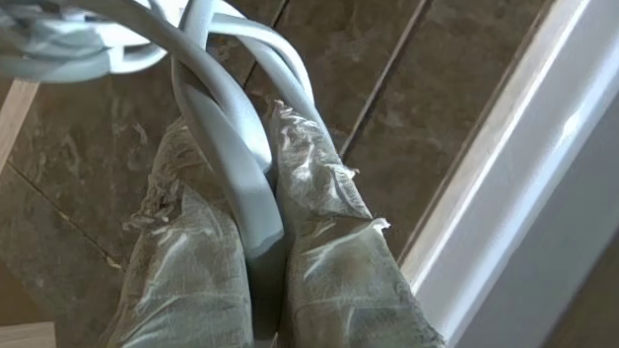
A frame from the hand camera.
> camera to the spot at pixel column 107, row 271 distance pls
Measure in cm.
~46.8 cm
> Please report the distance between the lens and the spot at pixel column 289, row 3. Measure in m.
~0.418 m
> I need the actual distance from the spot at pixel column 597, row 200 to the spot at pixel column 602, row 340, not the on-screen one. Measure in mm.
~279 mm
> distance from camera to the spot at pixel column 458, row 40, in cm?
~36.5 cm
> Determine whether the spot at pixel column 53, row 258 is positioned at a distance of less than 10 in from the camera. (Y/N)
N
